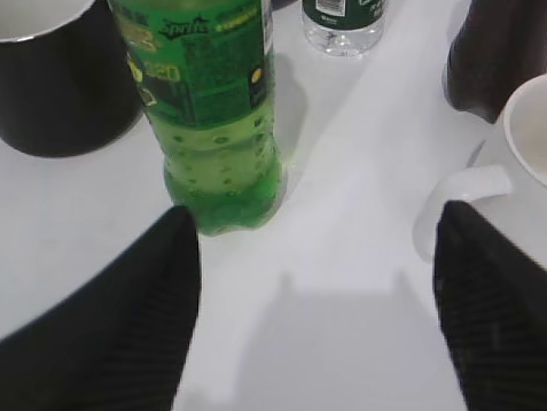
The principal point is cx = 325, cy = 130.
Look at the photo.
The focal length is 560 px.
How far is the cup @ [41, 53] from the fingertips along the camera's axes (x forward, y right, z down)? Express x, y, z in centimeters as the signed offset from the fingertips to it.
[15.2, -13.6, -6.3]
